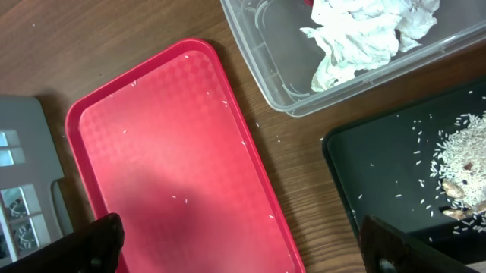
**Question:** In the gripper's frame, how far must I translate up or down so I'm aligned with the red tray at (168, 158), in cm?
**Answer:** 12.4 centimetres down

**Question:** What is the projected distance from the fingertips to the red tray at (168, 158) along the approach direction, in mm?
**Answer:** 267 millimetres

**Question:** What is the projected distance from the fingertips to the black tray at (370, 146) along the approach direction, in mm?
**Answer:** 214 millimetres

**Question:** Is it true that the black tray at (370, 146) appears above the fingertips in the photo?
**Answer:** Yes

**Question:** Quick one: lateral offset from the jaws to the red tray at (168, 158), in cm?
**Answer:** 11.6 centimetres left

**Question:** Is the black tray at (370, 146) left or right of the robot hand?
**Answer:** Right

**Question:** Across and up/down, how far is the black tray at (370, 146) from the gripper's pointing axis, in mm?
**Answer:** 167 millimetres right, 74 millimetres down

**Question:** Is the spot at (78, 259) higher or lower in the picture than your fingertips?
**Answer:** Lower

